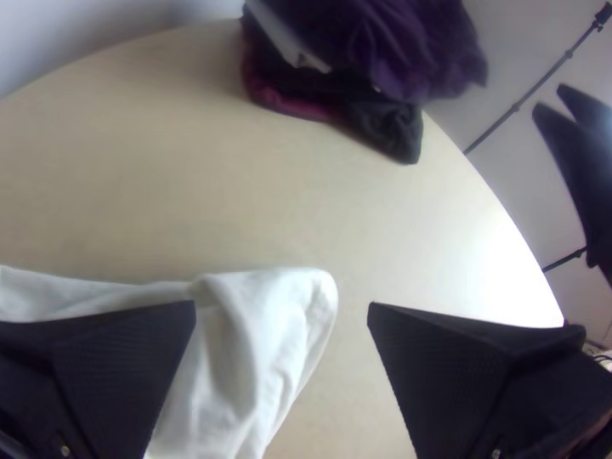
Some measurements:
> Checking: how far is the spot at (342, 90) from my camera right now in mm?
281
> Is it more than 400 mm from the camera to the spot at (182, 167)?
No.
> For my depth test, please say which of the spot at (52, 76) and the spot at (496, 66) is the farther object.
spot at (496, 66)
